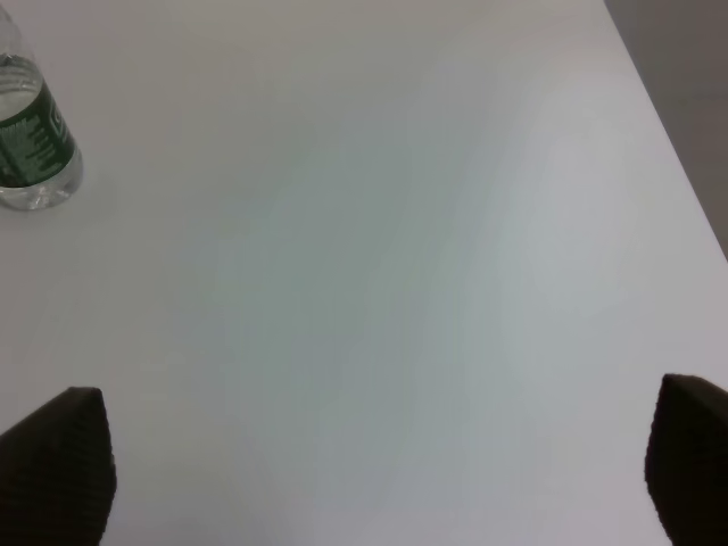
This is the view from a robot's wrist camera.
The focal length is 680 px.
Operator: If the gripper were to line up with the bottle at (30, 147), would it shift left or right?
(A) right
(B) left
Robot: (B) left
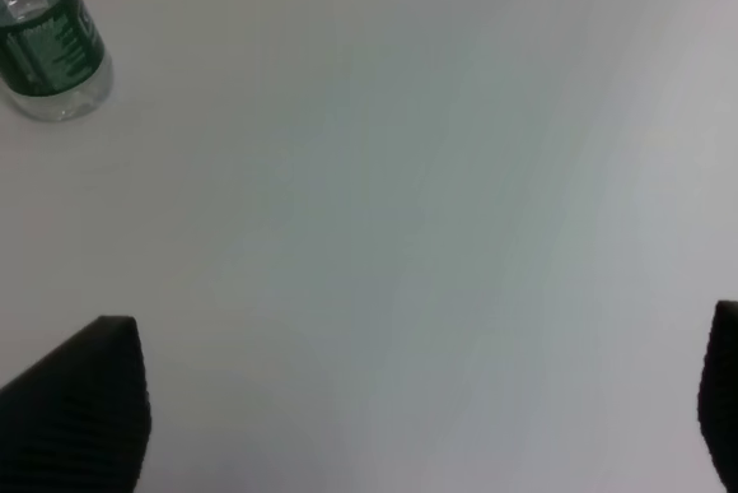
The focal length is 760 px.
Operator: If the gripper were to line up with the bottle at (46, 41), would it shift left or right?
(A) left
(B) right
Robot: (A) left
